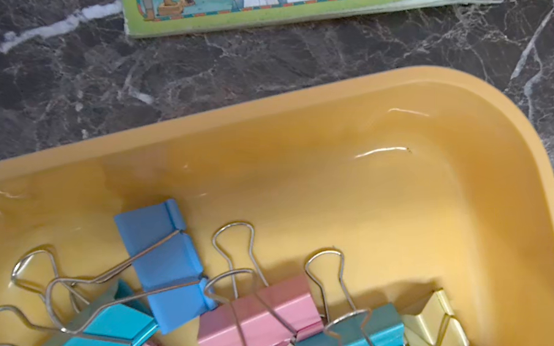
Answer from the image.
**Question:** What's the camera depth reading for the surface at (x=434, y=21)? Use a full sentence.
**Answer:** The scene depth at the surface at (x=434, y=21) is 21 centimeters.

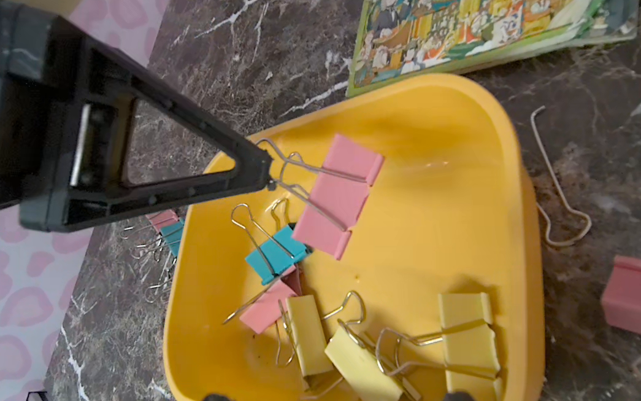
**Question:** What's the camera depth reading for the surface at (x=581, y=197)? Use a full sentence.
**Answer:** The scene depth at the surface at (x=581, y=197) is 19 centimeters.

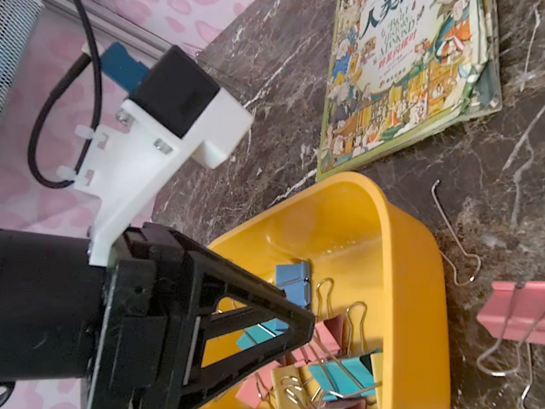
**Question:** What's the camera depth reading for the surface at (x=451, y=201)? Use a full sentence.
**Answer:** The scene depth at the surface at (x=451, y=201) is 25 centimeters.

